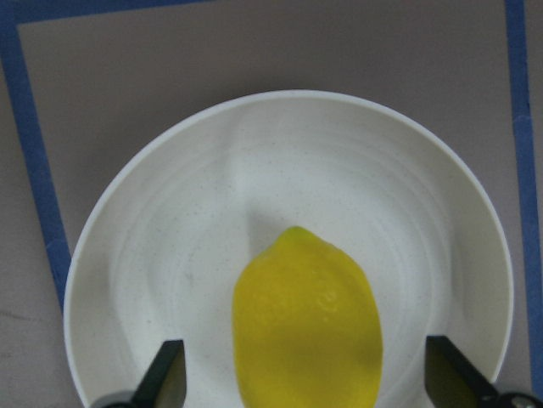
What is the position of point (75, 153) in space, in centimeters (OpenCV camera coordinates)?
(-9.0, -2.3, 17.9)

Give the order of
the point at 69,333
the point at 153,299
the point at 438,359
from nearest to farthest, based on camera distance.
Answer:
1. the point at 438,359
2. the point at 69,333
3. the point at 153,299

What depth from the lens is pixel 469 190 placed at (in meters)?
0.176

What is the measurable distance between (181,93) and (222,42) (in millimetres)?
29

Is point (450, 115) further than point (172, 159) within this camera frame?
Yes

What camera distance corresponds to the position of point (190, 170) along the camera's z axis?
0.175 m

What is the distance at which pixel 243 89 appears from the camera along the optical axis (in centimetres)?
18.2

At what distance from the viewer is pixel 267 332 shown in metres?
0.141

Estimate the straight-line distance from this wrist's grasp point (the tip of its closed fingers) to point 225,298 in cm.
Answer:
4.8

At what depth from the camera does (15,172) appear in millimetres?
177

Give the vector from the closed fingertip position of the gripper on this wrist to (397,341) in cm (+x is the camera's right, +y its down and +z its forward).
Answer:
(5.2, 1.3, 4.2)

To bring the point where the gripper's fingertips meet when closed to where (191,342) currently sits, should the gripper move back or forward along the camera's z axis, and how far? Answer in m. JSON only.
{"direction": "forward", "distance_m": 0.031}

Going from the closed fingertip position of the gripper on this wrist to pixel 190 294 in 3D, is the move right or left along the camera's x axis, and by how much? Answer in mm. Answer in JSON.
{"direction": "left", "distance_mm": 51}

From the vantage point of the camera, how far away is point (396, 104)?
18.9 centimetres

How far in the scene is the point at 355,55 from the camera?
184mm

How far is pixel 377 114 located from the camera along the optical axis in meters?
0.167

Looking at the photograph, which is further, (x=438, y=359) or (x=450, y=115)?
(x=450, y=115)

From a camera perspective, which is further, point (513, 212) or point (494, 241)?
point (513, 212)

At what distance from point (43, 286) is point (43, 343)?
29 mm

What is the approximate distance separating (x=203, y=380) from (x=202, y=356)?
0.49 inches

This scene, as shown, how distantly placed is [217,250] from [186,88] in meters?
0.076

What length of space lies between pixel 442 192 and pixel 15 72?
199 millimetres

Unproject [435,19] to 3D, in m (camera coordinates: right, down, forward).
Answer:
(0.076, -0.087, 0.185)

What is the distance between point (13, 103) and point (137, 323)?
11.3 cm

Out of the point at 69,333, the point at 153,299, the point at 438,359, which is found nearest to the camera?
the point at 438,359

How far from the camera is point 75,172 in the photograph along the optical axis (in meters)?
0.180

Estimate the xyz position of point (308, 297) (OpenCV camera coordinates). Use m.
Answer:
(0.012, 0.033, 0.138)
